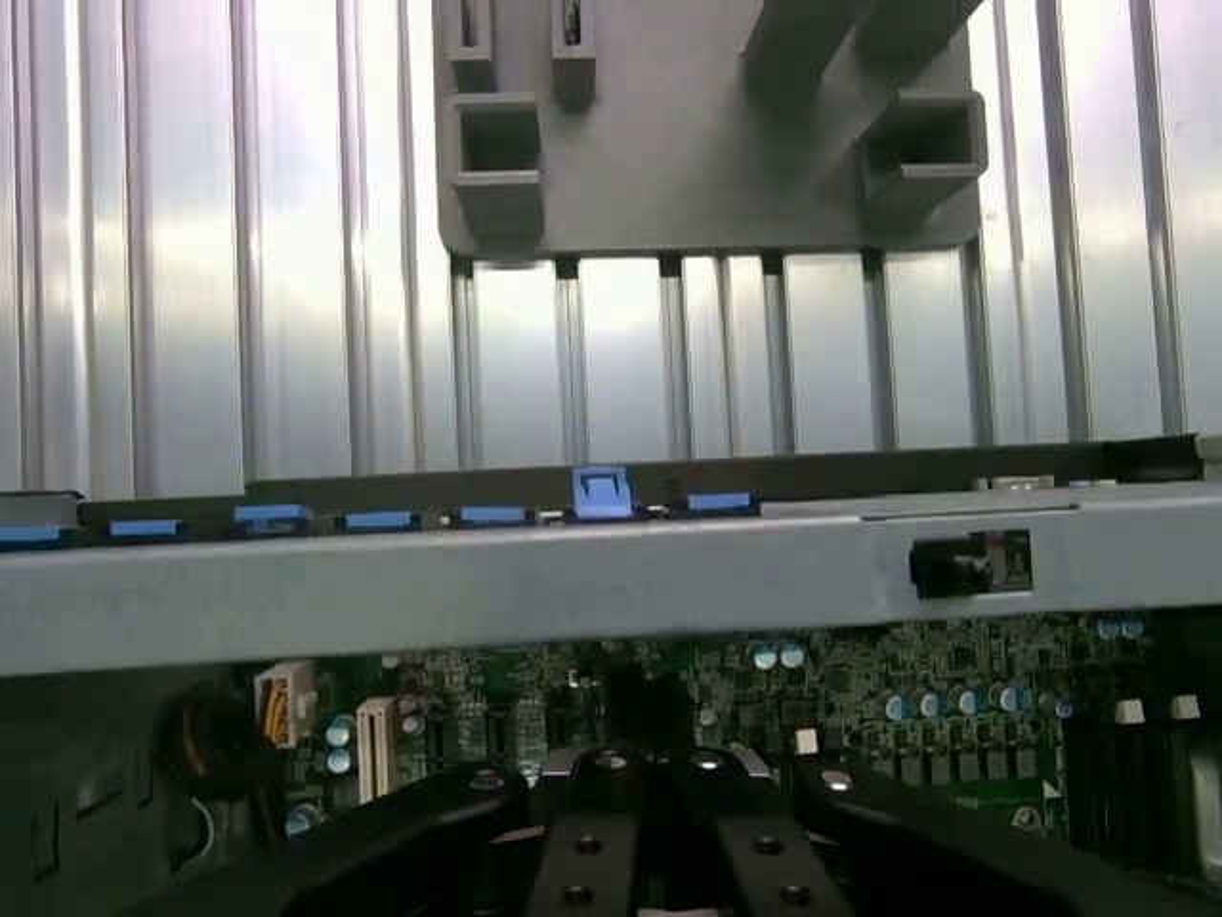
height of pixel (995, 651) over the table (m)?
0.020 metres
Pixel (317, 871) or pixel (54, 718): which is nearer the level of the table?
pixel (54, 718)
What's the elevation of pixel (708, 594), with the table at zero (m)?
0.169 metres
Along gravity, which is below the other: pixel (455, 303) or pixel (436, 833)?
pixel (455, 303)
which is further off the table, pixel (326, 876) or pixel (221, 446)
pixel (326, 876)
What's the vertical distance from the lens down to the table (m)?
0.283 metres
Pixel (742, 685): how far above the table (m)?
0.020 metres
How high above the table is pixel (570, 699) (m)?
0.019 metres
